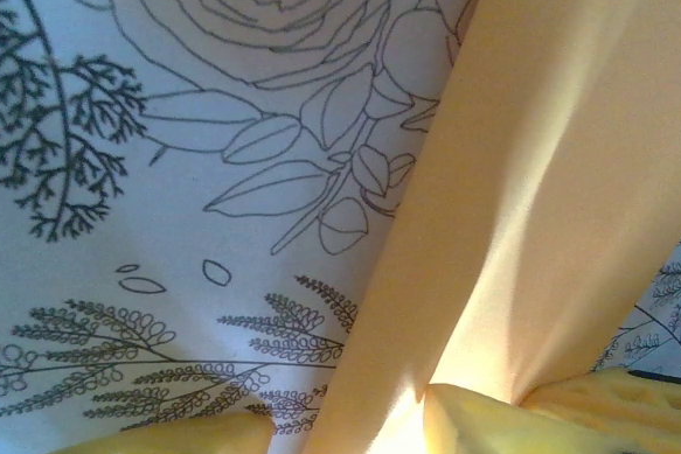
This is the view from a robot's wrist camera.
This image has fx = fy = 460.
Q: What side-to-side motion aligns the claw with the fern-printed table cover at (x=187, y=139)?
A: 19 mm to the left
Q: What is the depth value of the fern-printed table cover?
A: Around 56 mm
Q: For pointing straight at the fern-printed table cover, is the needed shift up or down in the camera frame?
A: Up
